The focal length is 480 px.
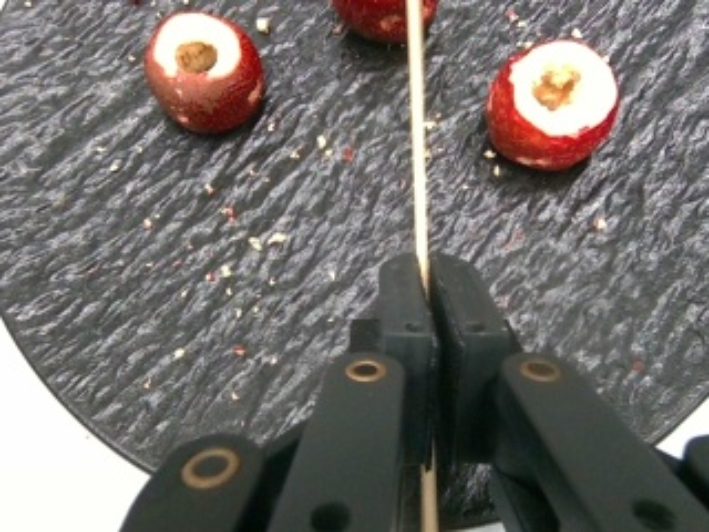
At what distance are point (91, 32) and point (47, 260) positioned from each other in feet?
0.220

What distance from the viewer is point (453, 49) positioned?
13.8 centimetres

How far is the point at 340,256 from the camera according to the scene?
0.124m

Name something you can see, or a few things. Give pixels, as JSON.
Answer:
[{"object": "thin wooden skewer", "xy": [417, 167]}]

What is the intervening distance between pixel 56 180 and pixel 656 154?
0.155 m

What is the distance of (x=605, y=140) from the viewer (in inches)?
4.94

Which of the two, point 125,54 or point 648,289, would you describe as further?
point 125,54

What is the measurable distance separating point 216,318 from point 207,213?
0.028 metres

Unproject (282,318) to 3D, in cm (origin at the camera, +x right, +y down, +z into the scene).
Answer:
(-1.7, 1.3, 11.9)

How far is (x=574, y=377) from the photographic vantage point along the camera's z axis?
6.7cm

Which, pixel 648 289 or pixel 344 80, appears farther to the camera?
pixel 344 80

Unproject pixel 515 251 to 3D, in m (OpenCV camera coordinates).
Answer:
(0.041, -0.004, 0.121)

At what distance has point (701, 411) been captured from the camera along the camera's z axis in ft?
0.386

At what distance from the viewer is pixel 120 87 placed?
135mm

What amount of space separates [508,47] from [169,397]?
0.129 m

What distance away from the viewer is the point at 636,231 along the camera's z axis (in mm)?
116

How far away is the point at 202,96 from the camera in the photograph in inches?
4.73
